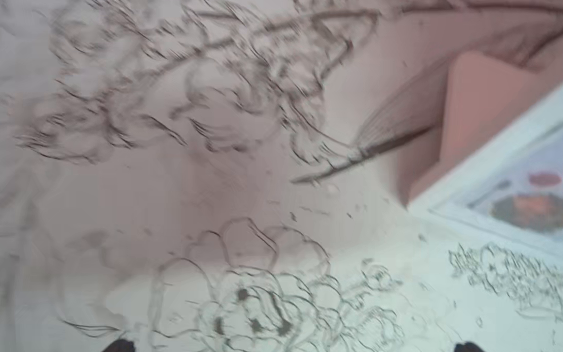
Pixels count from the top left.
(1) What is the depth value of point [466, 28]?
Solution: 227mm
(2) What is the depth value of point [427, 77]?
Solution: 221mm
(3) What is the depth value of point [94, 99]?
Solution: 210mm
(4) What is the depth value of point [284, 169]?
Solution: 208mm
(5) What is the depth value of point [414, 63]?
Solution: 222mm
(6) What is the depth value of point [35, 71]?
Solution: 211mm
